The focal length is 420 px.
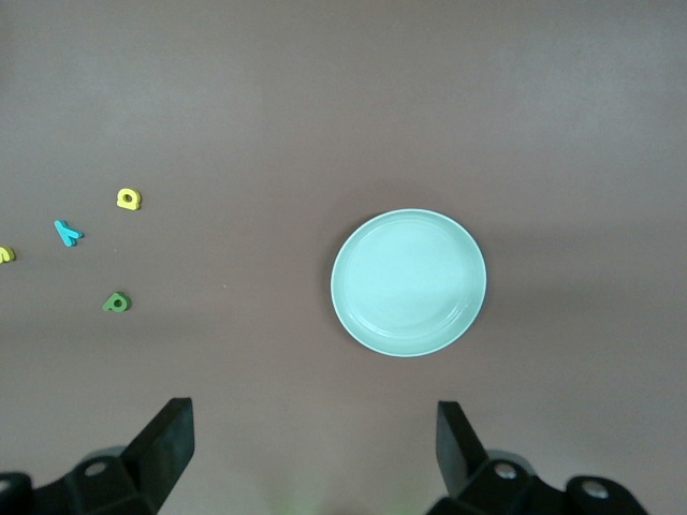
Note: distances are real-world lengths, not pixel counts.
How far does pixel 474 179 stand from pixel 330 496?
0.514 meters

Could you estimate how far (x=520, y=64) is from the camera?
484 mm

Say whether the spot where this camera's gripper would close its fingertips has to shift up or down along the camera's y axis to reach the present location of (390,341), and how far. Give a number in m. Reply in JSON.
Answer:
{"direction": "down", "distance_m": 0.050}

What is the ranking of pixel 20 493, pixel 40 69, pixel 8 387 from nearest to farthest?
pixel 20 493, pixel 40 69, pixel 8 387

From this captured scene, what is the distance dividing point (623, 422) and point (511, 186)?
1.299 feet

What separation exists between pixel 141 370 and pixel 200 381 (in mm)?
83

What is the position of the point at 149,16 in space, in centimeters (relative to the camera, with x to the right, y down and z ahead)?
(-22.4, -27.6, 46.8)

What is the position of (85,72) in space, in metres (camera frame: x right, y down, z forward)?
(-0.306, -0.219, 0.482)

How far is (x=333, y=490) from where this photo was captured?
63.3cm

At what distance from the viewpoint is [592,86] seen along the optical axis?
49.0 centimetres

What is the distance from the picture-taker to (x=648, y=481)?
2.065 feet

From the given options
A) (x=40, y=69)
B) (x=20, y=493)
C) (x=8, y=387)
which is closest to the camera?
(x=20, y=493)

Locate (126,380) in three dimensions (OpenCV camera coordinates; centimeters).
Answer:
(-31.1, 17.1, 58.2)

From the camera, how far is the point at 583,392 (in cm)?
59.1

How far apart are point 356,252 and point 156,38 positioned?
1.125 feet

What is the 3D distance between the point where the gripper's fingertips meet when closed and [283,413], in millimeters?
471

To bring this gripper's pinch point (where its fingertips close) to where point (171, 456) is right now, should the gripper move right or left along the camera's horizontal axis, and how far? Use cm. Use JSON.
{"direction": "left", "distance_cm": 4.5}

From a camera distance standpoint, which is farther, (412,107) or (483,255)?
(483,255)

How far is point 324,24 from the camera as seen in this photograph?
0.471 metres

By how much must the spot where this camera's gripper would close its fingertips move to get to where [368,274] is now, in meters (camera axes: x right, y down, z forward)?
(0.040, -0.041, 0.374)

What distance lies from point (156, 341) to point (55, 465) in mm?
265

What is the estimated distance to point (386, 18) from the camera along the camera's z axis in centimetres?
47.0

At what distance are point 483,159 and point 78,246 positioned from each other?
0.527 meters

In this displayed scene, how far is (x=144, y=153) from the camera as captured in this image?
50.6 cm

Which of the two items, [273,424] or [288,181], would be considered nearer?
[288,181]

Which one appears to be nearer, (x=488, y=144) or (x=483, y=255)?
(x=488, y=144)

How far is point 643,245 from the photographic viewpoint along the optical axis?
0.538 meters
